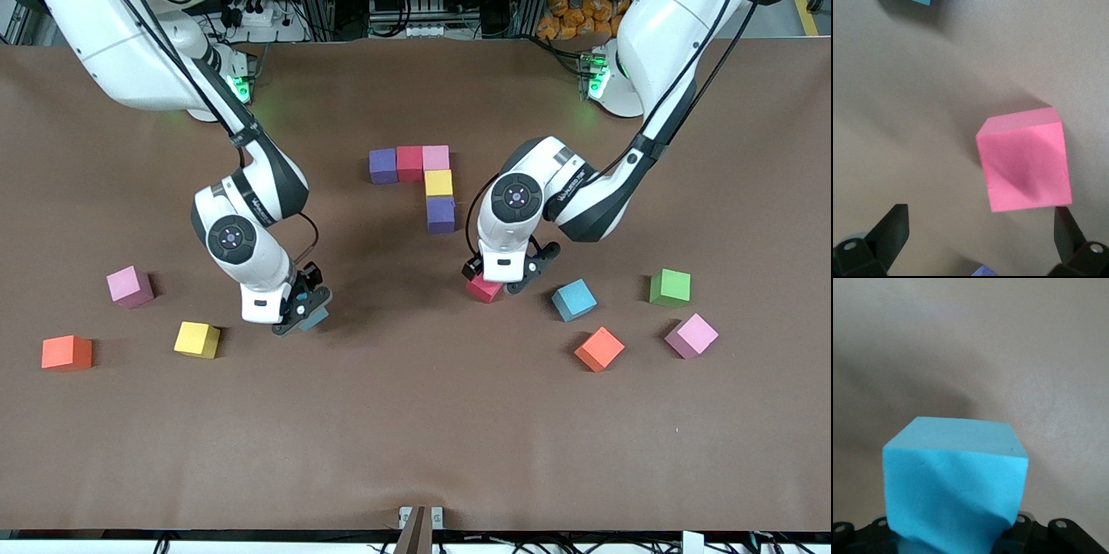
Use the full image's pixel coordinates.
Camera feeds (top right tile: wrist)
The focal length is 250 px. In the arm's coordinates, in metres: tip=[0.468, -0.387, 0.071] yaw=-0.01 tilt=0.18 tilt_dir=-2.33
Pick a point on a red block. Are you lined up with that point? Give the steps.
Red block: at (1024, 159)
Where the gripper would land: (986, 203)
Gap right in the picture ≈ 0.028 m
Gap up in the picture ≈ 0.036 m
Picture right, in the arm's axes = (cos(yaw), sin(yaw)) = (cos(-0.01), sin(-0.01)) = (1.000, -0.010)
Picture up, in the arm's axes = (-sin(yaw), cos(yaw)) = (0.010, 1.000)
Move = gap right * picture right + gap up * picture up = 0.028 * (1.000, -0.010) + 0.036 * (0.010, 1.000) = (0.028, 0.036) m
New position = tip + move = (0.468, -0.387) + (0.028, 0.036) = (0.496, -0.351) m
Distance to move = sqrt(0.028^2 + 0.036^2) = 0.046 m
Lined up (within 0.02 m)? 0.046 >= 0.02, so no
